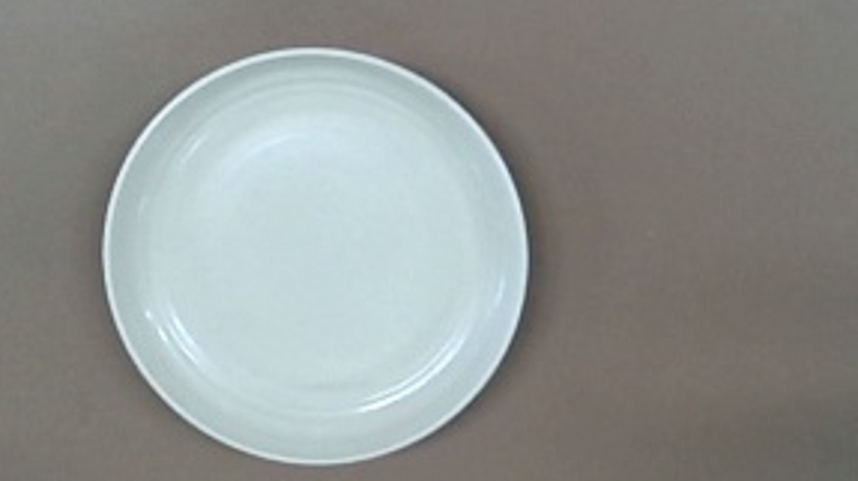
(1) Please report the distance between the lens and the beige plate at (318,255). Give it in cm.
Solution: 56.0 centimetres
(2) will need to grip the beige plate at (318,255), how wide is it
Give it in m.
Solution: 0.200 metres
